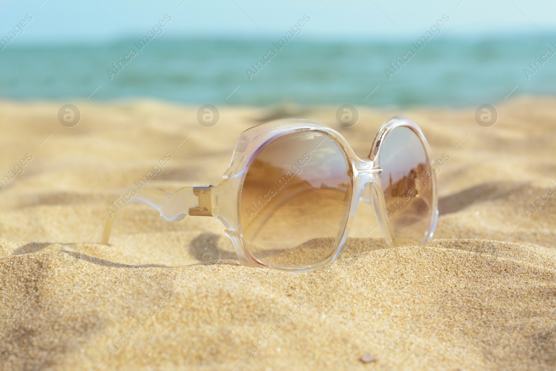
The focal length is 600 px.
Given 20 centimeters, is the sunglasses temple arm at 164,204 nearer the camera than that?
no
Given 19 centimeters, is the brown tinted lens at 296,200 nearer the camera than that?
no
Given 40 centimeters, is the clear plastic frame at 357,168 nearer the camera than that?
yes
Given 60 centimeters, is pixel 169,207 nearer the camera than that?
yes
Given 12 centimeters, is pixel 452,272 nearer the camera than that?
no
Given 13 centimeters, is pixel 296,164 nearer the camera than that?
no
